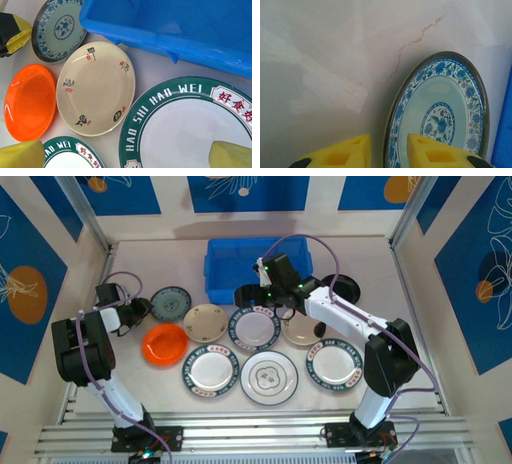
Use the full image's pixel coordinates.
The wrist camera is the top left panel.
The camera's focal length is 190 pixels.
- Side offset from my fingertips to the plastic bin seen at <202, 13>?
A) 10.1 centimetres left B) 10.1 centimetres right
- B)
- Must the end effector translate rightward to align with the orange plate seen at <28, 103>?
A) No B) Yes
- A)
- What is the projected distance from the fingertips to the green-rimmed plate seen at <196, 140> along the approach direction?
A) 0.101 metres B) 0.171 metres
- A)
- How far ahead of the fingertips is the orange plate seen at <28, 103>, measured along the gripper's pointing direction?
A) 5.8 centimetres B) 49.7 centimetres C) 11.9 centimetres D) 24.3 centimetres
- D)
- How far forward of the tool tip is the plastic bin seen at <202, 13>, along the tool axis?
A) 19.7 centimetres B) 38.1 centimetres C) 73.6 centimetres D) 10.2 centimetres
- A)
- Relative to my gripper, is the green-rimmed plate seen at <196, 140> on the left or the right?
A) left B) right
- B)
